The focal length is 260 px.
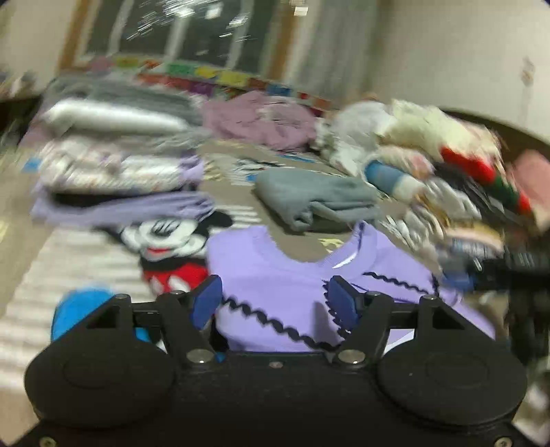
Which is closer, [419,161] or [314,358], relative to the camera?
[314,358]

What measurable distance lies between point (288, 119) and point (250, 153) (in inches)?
19.15

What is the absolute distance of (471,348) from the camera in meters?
0.049

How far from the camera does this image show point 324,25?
140.3cm

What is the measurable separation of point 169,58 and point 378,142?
51.05 inches

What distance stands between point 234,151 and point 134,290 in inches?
33.50

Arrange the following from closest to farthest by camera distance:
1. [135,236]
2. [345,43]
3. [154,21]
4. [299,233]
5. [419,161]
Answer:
[135,236], [299,233], [419,161], [154,21], [345,43]

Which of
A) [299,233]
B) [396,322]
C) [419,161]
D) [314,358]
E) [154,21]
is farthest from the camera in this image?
[154,21]

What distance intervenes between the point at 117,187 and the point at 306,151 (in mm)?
1247

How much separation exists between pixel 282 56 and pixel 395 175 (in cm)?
123.3

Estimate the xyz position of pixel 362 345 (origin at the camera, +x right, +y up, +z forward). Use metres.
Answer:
(0.024, -0.035, 0.064)

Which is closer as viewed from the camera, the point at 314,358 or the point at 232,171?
the point at 314,358

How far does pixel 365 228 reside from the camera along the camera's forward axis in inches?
11.25

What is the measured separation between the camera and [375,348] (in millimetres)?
62

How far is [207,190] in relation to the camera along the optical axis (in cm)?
48.4

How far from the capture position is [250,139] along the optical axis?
1271mm

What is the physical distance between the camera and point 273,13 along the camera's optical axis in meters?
1.342

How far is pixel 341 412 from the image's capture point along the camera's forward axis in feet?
0.134

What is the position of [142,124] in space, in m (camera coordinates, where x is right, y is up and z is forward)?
(-0.171, 0.124, 0.279)

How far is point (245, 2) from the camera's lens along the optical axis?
1.211 metres

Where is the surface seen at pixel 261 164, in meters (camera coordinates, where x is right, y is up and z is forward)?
(-0.050, 0.187, 0.831)

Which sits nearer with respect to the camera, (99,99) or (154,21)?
(99,99)

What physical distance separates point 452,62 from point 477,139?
0.912 m
